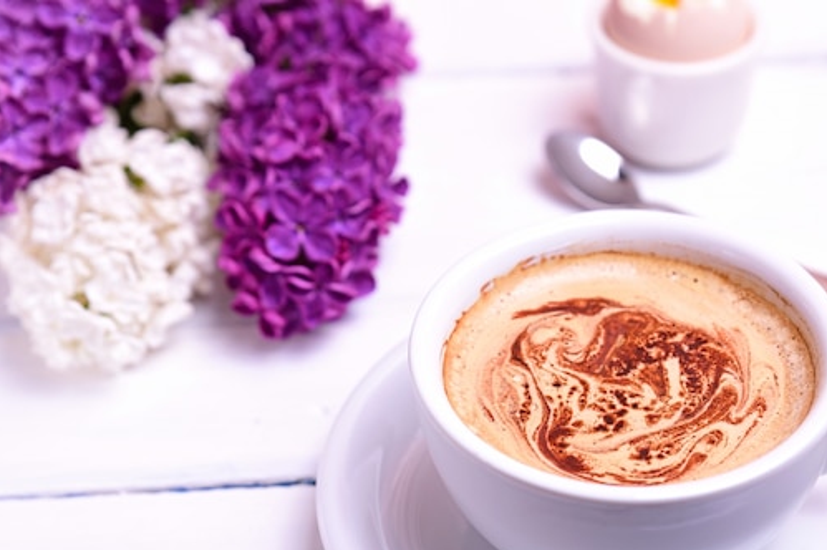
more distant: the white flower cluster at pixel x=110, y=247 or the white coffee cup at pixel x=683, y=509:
the white flower cluster
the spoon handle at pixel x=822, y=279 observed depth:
56.2 centimetres
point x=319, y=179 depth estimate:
55.3 centimetres
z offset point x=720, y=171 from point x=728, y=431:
16.6 centimetres
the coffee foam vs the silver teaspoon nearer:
the coffee foam
